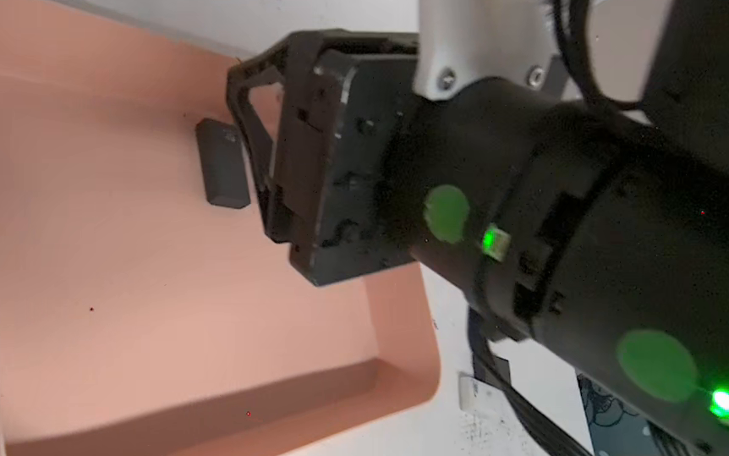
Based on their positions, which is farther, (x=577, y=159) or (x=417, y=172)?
(x=417, y=172)

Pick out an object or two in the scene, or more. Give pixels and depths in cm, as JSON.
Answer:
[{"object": "black eraser", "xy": [225, 163], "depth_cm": 30.7}]

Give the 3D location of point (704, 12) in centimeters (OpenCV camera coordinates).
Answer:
(5.3, -3.2, 10.8)

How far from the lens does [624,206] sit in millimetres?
137

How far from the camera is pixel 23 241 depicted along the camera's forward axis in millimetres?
214

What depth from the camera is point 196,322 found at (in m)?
0.27

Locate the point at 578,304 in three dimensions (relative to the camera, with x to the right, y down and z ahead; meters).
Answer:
(0.047, 0.017, 0.140)

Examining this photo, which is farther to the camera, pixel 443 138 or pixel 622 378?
pixel 443 138

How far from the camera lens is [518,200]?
15.1cm

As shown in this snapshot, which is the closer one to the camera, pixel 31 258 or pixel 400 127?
pixel 400 127

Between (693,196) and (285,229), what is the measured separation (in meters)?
0.11

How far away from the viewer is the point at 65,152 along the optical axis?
0.24 metres

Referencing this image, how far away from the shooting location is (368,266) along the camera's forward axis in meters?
0.19

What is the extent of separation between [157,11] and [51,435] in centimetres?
22.1

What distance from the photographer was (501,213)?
6.00 inches

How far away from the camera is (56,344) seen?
8.41 inches

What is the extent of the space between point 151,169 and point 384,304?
18.0cm

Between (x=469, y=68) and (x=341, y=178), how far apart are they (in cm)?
4.6
